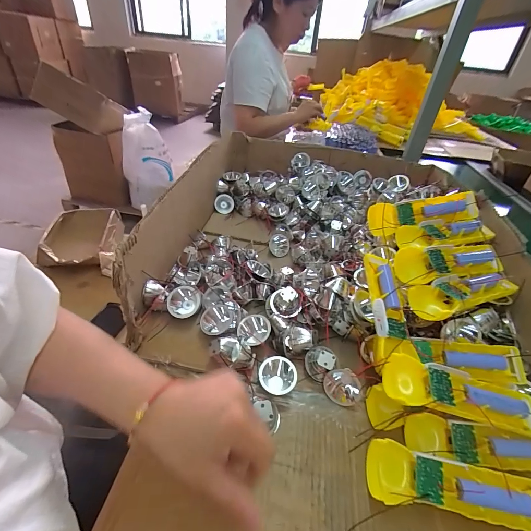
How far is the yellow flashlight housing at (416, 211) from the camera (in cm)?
44.5
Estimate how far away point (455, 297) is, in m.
0.356
